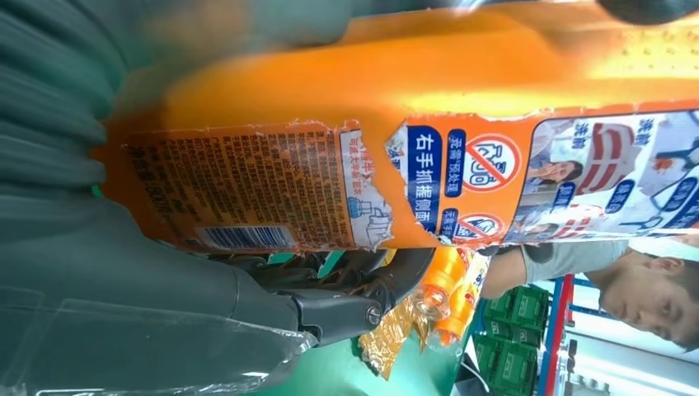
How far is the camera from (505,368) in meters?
2.325

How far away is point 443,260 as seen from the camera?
53.0 cm

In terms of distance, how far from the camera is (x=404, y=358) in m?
0.571

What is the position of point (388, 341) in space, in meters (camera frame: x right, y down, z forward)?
(0.058, 0.202, 0.513)

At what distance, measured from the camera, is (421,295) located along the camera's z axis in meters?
0.518

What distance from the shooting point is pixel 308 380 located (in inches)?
15.12

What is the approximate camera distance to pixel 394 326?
52.5 centimetres

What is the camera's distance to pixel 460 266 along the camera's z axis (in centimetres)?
53.7

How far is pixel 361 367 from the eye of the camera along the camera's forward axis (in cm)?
46.9

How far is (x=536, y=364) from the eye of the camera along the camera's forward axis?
92.66 inches
